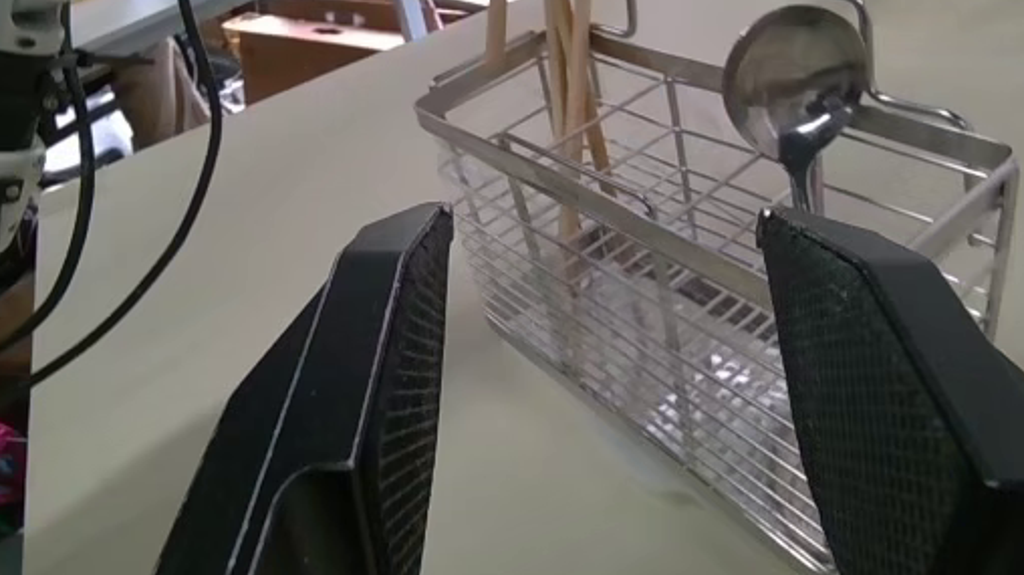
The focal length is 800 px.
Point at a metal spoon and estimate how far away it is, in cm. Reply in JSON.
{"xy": [795, 75], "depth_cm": 24.8}
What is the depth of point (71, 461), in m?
0.41
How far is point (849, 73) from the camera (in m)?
0.25
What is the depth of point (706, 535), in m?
0.29
